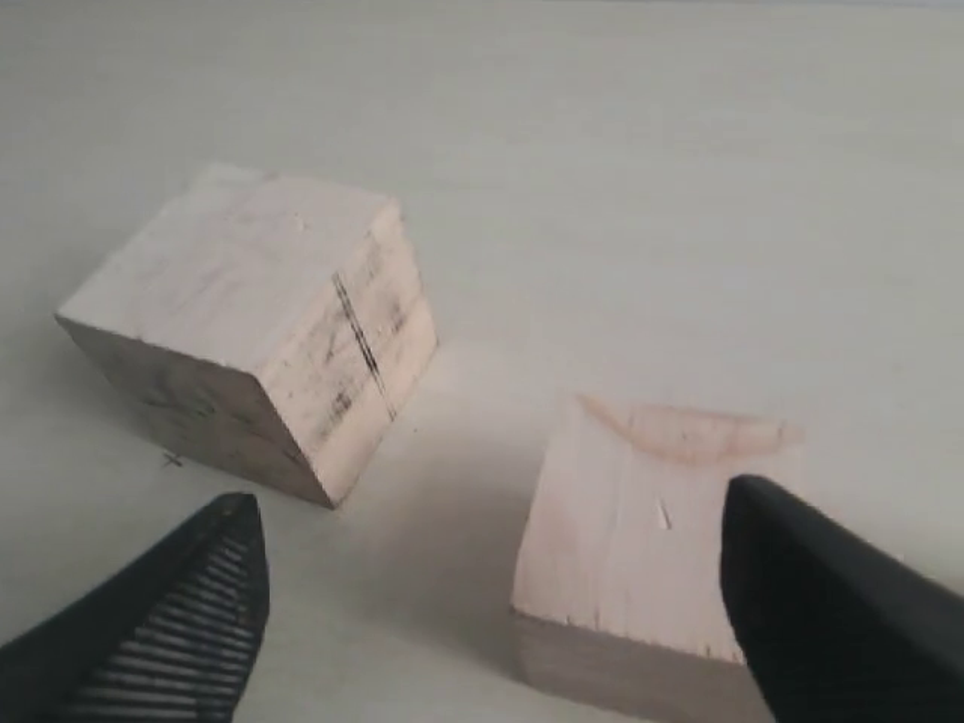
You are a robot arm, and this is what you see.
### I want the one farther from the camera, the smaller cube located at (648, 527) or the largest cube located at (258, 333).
The farther one is the largest cube.

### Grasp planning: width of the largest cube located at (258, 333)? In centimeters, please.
My estimate is 12.2 cm.

